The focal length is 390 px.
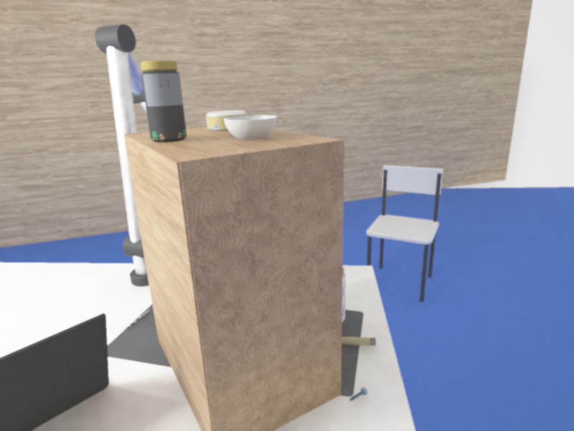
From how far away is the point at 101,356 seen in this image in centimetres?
75.2

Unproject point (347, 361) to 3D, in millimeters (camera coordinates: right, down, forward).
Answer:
(136, 326, 864)

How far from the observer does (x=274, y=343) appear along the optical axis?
0.645 metres

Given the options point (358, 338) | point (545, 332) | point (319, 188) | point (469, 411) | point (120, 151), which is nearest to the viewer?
point (319, 188)

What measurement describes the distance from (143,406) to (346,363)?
429 mm

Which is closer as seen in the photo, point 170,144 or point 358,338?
point 170,144

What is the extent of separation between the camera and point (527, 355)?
2127 mm

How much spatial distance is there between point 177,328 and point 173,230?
9.09 inches

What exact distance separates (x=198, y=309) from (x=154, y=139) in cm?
29.9

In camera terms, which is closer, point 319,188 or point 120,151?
point 319,188

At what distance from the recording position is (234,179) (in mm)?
528

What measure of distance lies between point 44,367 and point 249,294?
39.0 cm

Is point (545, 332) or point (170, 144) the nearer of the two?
point (170, 144)

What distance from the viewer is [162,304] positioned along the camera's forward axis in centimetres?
79.9

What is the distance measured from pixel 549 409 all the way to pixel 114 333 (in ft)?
6.309

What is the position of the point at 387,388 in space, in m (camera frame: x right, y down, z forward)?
(0.204, 0.352, 0.788)

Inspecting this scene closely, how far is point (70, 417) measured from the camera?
0.745 m

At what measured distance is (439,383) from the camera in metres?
1.955

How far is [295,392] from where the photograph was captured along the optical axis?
70.2 centimetres

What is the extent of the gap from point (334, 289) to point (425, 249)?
6.670 feet

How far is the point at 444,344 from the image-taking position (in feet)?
7.339

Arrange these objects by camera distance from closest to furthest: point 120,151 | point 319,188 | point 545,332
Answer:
point 319,188 < point 120,151 < point 545,332

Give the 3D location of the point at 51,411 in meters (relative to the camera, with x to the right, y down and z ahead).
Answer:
(-0.446, 0.370, 0.731)
